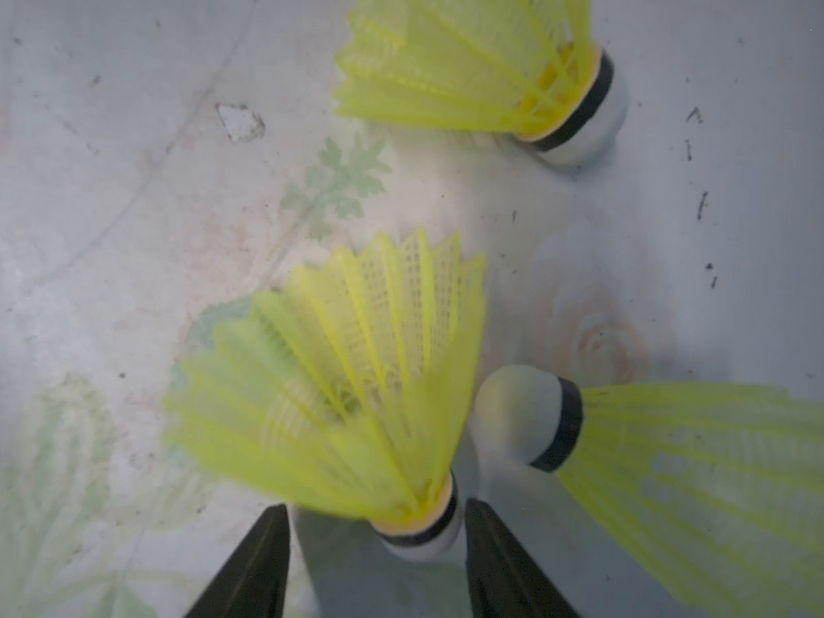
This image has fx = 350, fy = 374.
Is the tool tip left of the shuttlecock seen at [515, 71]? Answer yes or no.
yes
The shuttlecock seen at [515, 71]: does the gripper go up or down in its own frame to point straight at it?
up
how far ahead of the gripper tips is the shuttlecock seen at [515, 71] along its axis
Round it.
4 centimetres
